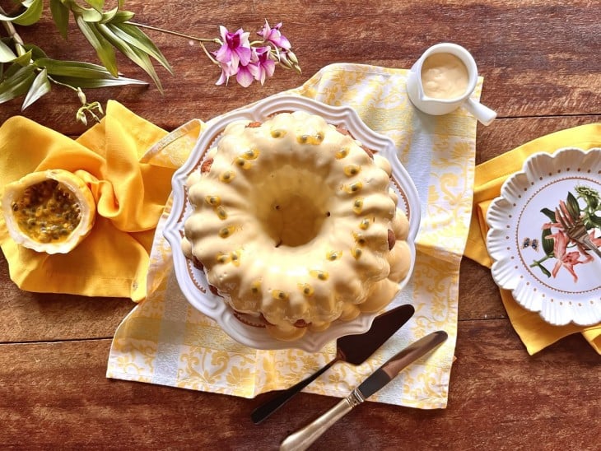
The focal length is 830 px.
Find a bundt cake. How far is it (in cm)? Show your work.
Pixel: (295, 223)
Opposite edges: (207, 152), (389, 300)
Span in pixels = √((389 - 207)² + (300 - 152)²) = 235 px
Physical span ≈ 24.5 cm
Depth = focal length × physical span / span in pixels = 830 × 24.5 / 235 = 86.5 cm
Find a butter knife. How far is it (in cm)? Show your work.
Pixel: (362, 392)
Opposite edges: (280, 449), (443, 331)
Span in pixels = √((443 - 280)² + (449 - 331)²) = 201 px
Physical span ≈ 25.3 cm
Depth = focal length × physical span / span in pixels = 830 × 25.3 / 201 = 104.5 cm
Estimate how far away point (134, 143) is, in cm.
106.9
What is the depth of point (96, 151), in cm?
107.7
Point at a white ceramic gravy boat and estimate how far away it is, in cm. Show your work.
Pixel: (452, 102)
Opposite edges: (413, 64), (494, 118)
Span in pixels = √((494 - 413)² + (118 - 64)²) = 97 px
Physical span ≈ 12.1 cm
Depth = focal length × physical span / span in pixels = 830 × 12.1 / 97 = 103.5 cm
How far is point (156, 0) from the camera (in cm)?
109.3
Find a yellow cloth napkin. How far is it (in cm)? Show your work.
Pixel: (432, 281)
Opposite edges: (182, 387), (475, 140)
Span in pixels = √((475 - 182)² + (387 - 140)²) = 383 px
Physical span ≈ 49.4 cm
Depth = focal length × physical span / span in pixels = 830 × 49.4 / 383 = 107.1 cm
